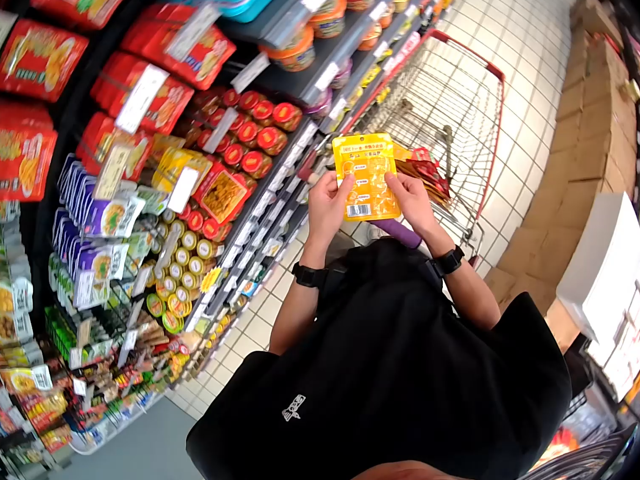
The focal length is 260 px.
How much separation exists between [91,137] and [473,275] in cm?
77.4

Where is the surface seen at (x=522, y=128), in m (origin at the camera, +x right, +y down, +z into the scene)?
(1.546, -0.810, 1.389)

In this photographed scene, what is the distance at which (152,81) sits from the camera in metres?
0.26

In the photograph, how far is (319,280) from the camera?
0.48 meters

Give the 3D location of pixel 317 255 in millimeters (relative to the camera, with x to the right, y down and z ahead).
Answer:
(-5, 28, 476)

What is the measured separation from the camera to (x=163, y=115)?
42.2cm

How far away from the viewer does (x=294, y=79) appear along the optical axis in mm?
670

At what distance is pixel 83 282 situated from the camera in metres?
0.35

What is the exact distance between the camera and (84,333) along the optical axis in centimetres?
37.8

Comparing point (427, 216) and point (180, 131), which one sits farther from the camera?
point (180, 131)

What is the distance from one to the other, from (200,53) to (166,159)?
280 millimetres

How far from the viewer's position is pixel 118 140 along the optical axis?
0.38 meters

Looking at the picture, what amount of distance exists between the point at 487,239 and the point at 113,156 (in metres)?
1.91

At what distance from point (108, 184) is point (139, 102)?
0.14 meters

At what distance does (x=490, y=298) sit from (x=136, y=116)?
670mm

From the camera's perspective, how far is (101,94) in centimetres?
31.8

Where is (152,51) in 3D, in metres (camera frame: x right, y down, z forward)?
(-0.273, -0.321, 0.286)

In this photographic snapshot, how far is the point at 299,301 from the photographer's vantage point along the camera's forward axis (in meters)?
0.48

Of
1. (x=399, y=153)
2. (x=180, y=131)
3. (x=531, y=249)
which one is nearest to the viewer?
(x=180, y=131)

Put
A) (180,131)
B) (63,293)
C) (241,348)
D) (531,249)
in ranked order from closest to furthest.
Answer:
1. (63,293)
2. (180,131)
3. (531,249)
4. (241,348)

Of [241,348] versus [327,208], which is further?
[241,348]

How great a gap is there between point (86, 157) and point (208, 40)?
1.065ft

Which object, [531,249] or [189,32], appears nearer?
[189,32]
